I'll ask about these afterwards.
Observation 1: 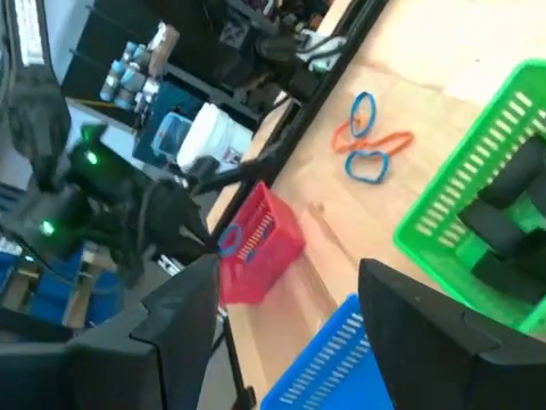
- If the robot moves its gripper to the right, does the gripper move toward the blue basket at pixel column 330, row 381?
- yes
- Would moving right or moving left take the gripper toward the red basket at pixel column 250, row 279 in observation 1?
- left
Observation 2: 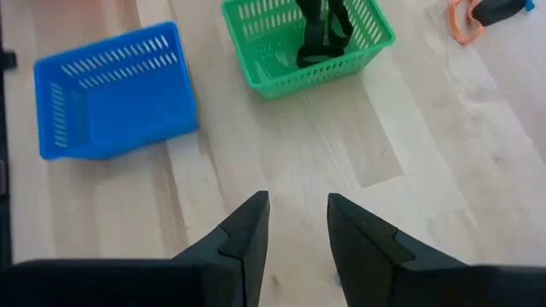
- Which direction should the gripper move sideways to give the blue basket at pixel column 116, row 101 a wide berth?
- right
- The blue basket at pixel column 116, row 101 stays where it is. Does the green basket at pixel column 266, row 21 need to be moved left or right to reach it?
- left
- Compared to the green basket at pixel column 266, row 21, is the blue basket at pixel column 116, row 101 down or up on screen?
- down
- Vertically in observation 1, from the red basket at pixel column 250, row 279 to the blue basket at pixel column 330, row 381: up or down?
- down
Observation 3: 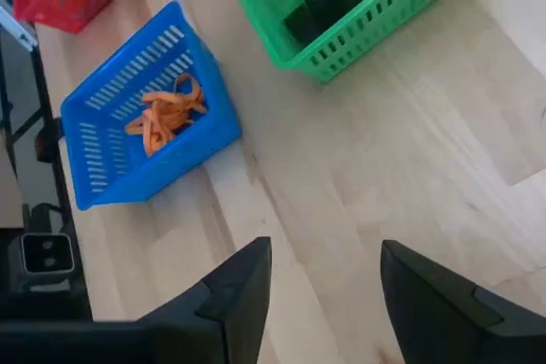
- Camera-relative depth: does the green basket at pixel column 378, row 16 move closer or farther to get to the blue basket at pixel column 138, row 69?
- farther
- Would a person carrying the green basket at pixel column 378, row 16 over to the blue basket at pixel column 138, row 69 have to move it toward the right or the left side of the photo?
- left
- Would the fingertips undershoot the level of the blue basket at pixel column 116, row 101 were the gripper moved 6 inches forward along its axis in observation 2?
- yes
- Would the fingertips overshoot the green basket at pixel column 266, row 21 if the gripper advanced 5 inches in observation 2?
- no
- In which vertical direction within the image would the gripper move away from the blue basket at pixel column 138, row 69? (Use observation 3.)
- down
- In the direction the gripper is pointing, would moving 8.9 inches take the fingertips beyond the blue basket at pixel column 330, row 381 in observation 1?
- yes
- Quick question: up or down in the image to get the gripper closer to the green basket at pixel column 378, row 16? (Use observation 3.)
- up
